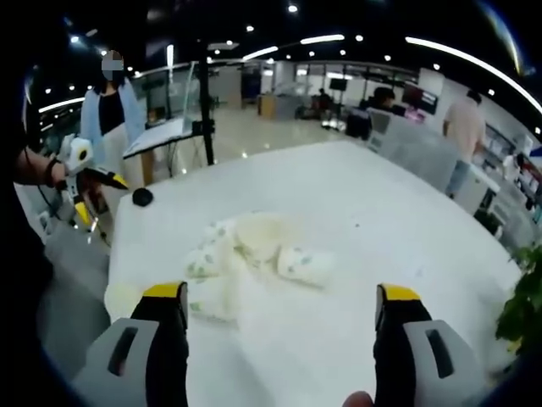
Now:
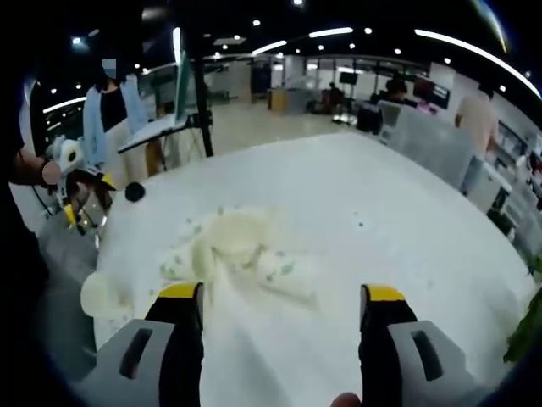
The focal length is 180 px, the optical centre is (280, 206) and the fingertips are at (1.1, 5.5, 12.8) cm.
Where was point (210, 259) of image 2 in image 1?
[232, 257]
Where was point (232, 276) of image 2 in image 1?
[254, 271]
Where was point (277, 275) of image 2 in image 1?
[298, 266]
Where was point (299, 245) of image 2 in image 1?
[307, 244]
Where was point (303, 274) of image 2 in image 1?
[321, 266]
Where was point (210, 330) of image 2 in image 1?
[238, 320]
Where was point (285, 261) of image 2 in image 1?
[303, 255]
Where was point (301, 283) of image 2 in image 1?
[317, 272]
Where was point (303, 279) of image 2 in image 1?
[319, 269]
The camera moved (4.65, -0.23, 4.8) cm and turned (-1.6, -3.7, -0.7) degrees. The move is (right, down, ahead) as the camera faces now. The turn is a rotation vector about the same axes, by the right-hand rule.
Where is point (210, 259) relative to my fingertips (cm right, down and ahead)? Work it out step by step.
Match in image 1: (232, 257)
Lens distortion: too large to triangulate
Depth by eye ≈ 25.4 cm
Right of the camera ≈ -10.7 cm
Down from the camera ≈ 8.2 cm
From the fingertips = (right, down, depth) - fingertips = (-10.7, 8.2, 25.4) - (1.1, 5.5, 12.8) = (-11.8, 2.7, 12.6) cm
Between the fingers? no
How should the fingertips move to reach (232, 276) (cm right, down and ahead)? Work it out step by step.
Match in image 1: (254, 271)
Lens distortion: too large to triangulate
Depth by eye ≈ 26.0 cm
Right of the camera ≈ -7.5 cm
Down from the camera ≈ 11.1 cm
From the fingertips = (right, down, depth) - fingertips = (-7.5, 11.1, 26.0) - (1.1, 5.5, 12.8) = (-8.6, 5.6, 13.2) cm
Between the fingers? no
